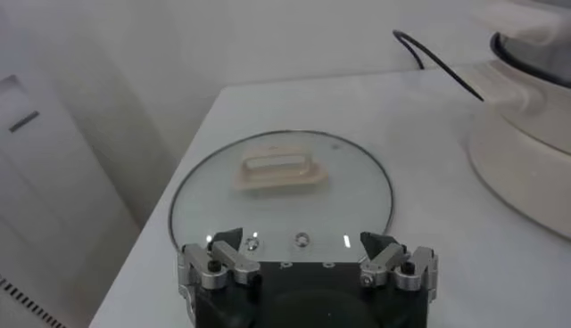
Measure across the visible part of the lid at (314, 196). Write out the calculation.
Physical size ≈ 28.1 cm
Opposite edges: (174, 196), (392, 196)
Size in pixels = 392 − 174 = 218 px
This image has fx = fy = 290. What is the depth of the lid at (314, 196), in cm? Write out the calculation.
Distance = focal length × physical size / size in pixels = 290 × 28.1 / 218 = 37.4 cm
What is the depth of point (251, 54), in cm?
63.7
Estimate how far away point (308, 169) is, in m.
0.353
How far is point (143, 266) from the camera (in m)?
0.319
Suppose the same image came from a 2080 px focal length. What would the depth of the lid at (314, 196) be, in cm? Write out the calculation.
Distance = focal length × physical size / size in pixels = 2080 × 28.1 / 218 = 268.1 cm
